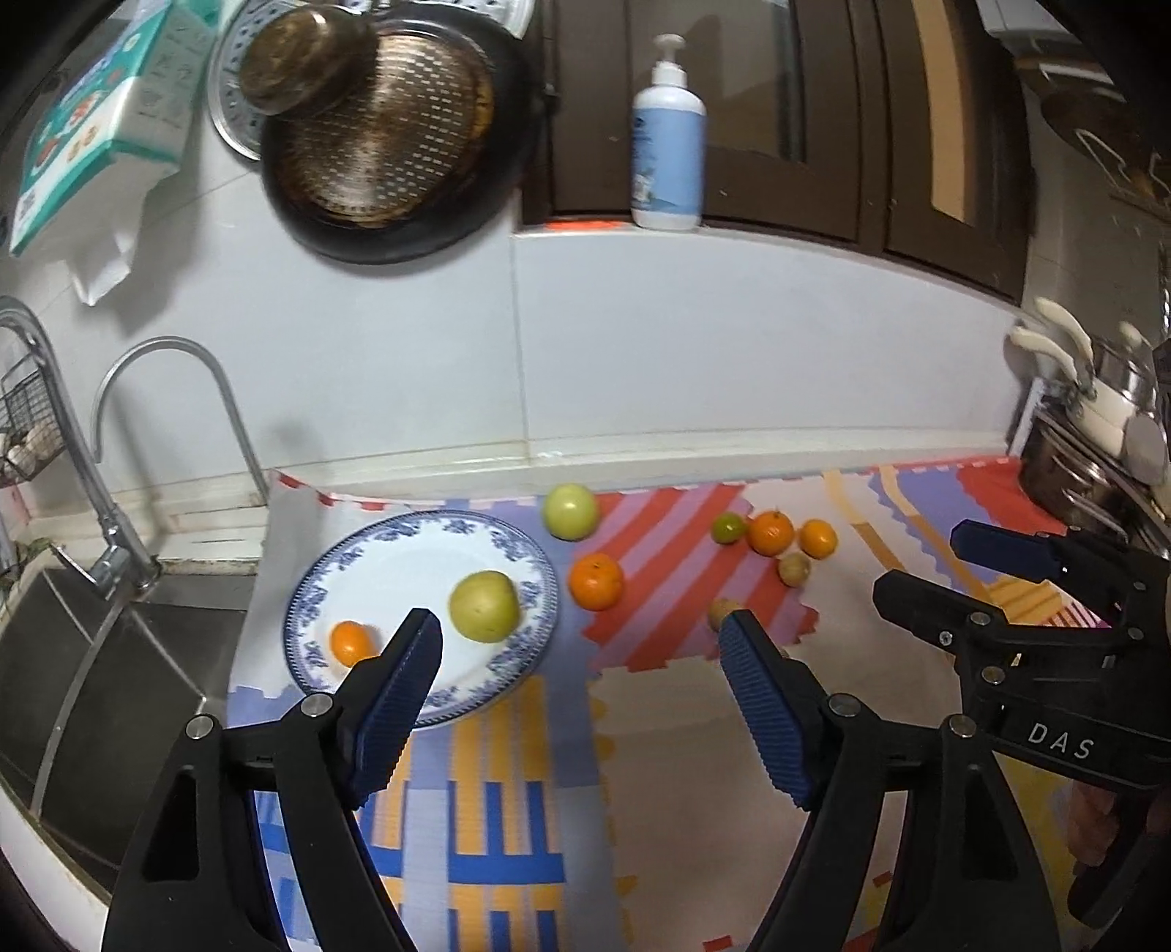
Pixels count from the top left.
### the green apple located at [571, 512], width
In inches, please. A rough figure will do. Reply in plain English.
The green apple located at [571, 512] is approximately 2 inches in width.

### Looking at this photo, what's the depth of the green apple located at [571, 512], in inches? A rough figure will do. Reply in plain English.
From the viewpoint of this photo, the green apple located at [571, 512] is 14 inches away.

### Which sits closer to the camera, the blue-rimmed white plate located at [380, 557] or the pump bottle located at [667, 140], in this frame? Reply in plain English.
Between the blue-rimmed white plate located at [380, 557] and the pump bottle located at [667, 140], the one more in the foreground is the pump bottle.

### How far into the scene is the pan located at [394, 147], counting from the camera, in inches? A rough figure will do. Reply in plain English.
Along the camera's viewing axis, the pan located at [394, 147] is 8 inches out.

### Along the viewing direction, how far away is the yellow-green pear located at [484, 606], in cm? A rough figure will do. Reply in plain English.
The depth of the yellow-green pear located at [484, 606] is 27 centimetres.

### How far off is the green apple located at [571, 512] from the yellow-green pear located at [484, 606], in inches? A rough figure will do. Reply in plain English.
As the crow flies, the yellow-green pear located at [484, 606] to the green apple located at [571, 512] is 5 inches.

